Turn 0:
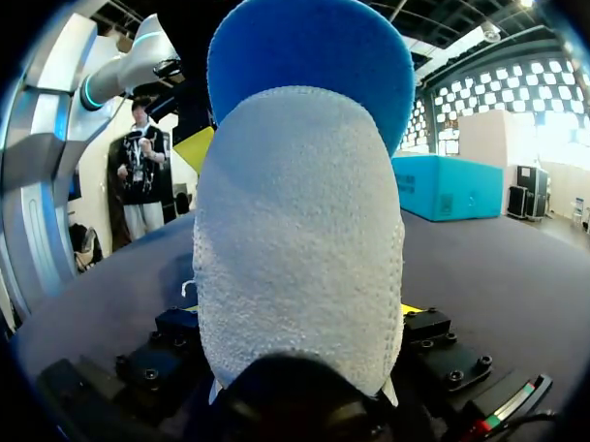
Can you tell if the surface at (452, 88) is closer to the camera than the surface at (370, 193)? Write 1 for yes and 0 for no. 0
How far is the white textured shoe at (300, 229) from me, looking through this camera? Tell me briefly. It's 48 mm away.
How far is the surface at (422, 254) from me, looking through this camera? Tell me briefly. It's about 227 mm away.
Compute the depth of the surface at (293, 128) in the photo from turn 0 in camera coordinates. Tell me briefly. It's 52 mm away.
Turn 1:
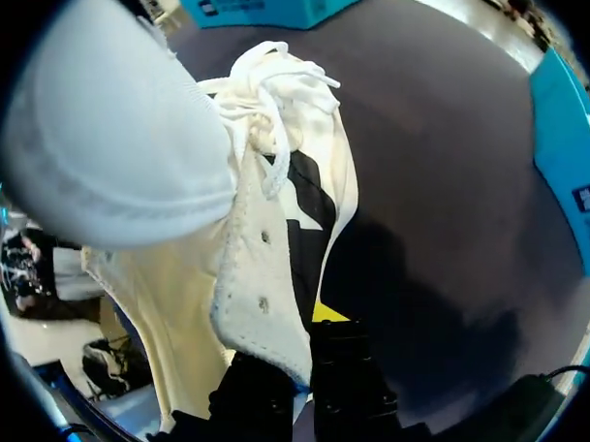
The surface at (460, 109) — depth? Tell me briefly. Close to 162 mm.
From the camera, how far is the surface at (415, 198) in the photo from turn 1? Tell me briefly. Around 172 mm.
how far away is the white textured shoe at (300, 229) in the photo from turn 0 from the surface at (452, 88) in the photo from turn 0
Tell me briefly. Around 6288 mm, point to point.
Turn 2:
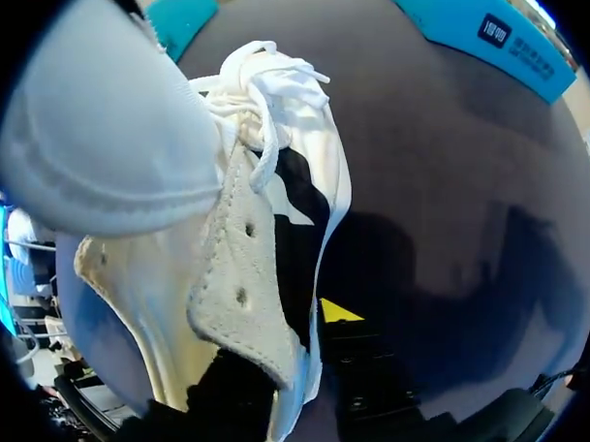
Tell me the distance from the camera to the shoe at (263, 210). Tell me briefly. Maybe 76 mm.
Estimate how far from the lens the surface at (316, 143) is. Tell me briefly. Maybe 97 mm.
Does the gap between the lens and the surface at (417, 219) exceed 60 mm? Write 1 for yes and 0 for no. 1
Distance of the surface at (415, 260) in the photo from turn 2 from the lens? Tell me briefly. Roughly 129 mm.
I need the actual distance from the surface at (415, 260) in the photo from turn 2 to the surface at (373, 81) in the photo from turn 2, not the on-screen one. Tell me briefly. ~169 mm
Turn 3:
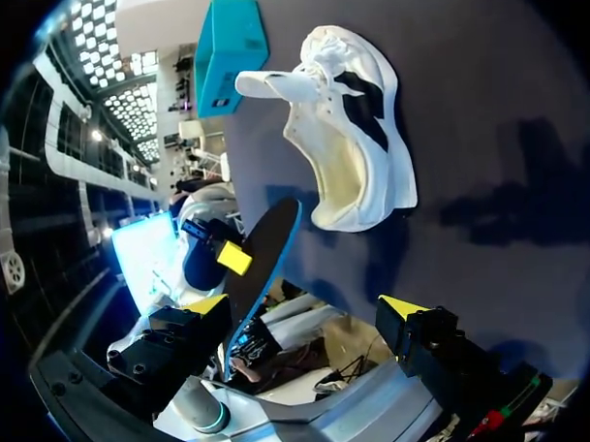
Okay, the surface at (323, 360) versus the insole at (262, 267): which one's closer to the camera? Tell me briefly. The insole at (262, 267) is nearer.
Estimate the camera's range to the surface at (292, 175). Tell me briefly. I'd estimate 456 mm.
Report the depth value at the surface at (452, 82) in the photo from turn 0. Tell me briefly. Approximately 3208 mm.
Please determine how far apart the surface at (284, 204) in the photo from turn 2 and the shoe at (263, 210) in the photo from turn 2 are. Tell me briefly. Roughly 12 mm in a straight line.
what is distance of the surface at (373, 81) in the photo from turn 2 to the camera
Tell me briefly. Estimated at 156 mm.
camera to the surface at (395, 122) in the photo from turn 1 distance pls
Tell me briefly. Depth: 183 mm.
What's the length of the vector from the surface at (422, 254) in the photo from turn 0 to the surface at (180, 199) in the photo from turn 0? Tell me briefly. Straight line: 3527 mm.
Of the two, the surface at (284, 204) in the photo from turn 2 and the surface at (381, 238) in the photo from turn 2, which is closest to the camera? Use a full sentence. The surface at (284, 204) in the photo from turn 2 is nearer.
